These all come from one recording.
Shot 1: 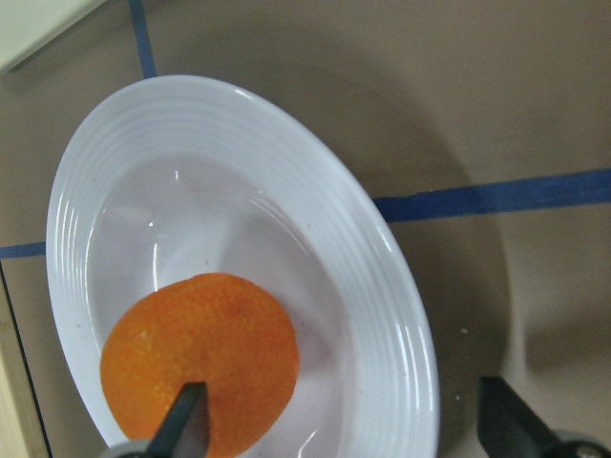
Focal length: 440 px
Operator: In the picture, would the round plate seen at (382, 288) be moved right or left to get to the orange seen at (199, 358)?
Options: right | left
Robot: left
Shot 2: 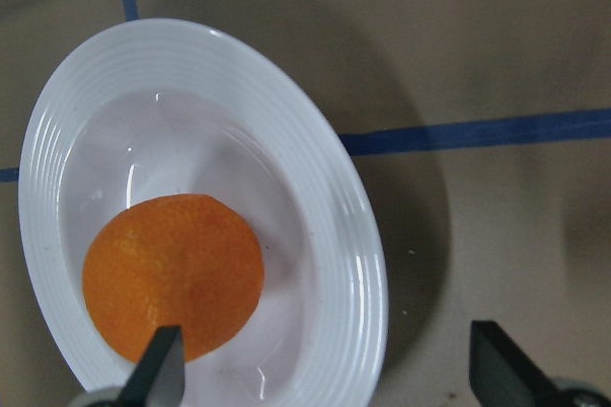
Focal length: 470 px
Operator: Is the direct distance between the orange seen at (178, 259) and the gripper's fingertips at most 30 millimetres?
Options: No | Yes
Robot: No
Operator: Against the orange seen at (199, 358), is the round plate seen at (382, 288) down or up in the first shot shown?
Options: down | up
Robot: up
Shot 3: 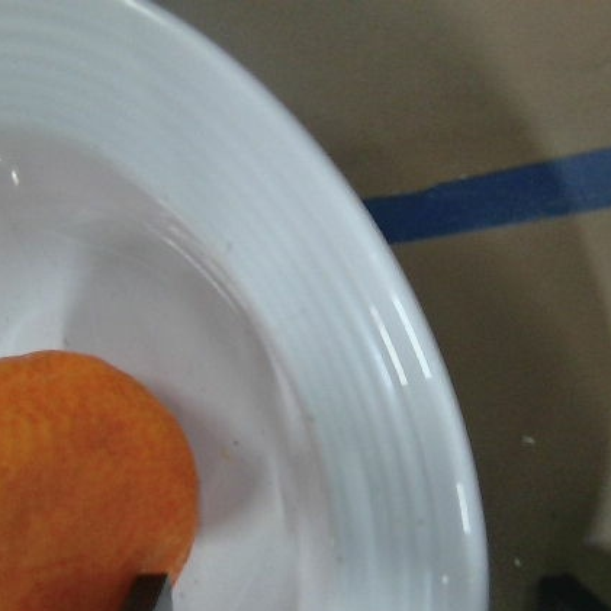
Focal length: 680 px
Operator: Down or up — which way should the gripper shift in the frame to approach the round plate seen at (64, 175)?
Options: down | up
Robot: up
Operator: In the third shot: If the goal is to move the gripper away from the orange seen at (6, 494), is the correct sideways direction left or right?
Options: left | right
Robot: right
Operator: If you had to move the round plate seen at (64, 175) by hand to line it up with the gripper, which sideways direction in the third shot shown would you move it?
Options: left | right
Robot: right
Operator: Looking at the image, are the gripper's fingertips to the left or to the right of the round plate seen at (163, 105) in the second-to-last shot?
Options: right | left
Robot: right
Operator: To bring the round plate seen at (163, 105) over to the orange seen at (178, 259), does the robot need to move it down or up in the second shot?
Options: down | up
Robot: down
